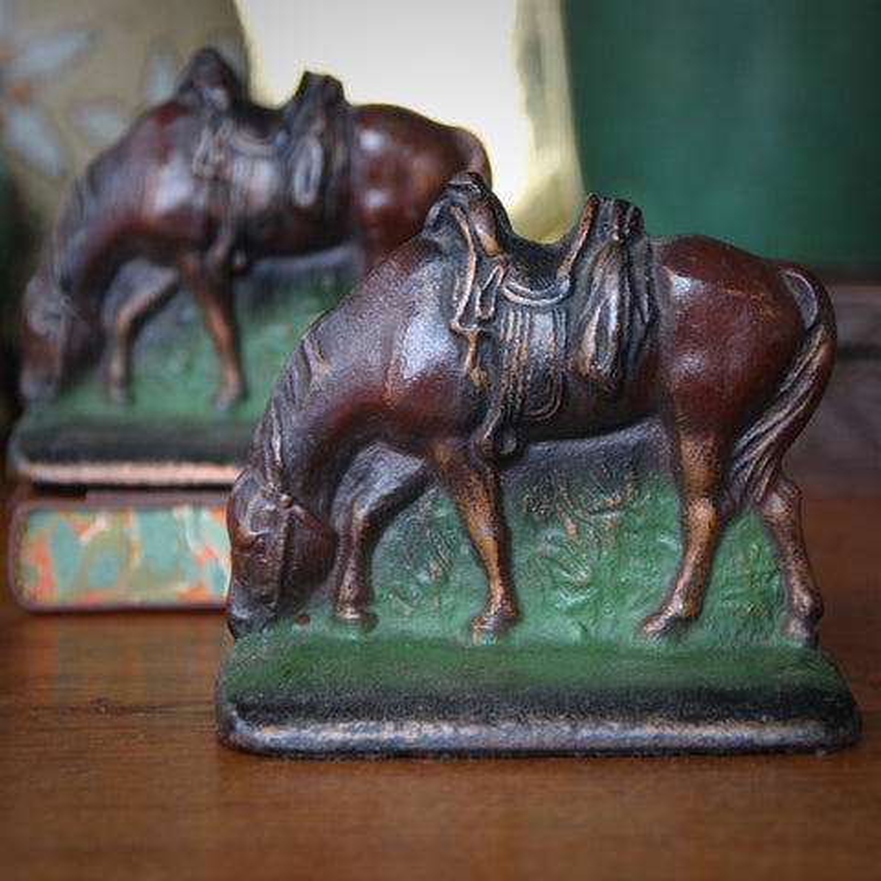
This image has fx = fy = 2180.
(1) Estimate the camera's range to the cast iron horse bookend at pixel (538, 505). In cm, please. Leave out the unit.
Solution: 46.4
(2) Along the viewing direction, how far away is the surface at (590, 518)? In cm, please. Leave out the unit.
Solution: 46.3
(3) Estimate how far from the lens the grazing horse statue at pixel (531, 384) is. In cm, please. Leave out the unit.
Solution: 45.0
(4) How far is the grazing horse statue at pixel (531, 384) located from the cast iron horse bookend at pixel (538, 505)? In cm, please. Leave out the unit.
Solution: 2.9
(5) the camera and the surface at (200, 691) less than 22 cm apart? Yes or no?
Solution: No.
